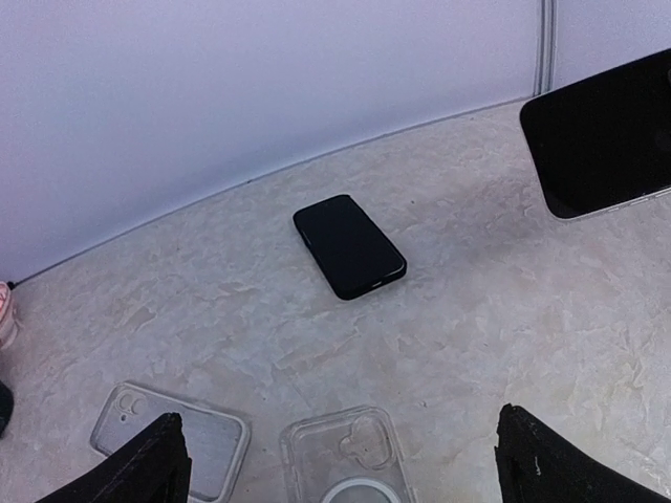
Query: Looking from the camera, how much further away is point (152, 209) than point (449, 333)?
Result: 24.1 centimeters.
